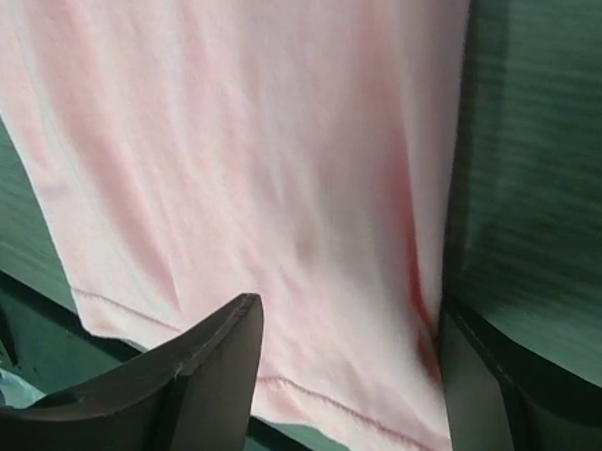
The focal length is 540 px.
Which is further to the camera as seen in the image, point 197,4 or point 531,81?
point 197,4

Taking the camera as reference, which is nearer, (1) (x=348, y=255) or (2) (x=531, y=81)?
(2) (x=531, y=81)

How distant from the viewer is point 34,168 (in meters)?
0.245

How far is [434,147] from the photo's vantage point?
122 millimetres

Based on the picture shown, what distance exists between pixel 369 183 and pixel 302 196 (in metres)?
0.024

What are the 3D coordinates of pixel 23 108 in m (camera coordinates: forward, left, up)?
(0.229, 0.111, 0.047)

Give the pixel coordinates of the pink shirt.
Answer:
(260, 161)

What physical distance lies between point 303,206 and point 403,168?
3.7 cm

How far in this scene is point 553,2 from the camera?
97mm

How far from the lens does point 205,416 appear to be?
0.311ft

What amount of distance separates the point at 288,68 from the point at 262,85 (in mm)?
11

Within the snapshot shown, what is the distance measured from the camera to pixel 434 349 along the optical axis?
0.490 feet

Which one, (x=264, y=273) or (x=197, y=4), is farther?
(x=264, y=273)

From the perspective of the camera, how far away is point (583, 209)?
11.1 centimetres

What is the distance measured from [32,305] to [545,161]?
0.334 metres

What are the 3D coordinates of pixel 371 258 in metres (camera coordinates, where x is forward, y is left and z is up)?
(0.147, -0.020, -0.009)

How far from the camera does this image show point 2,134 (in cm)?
26.3

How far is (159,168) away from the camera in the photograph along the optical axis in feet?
0.627
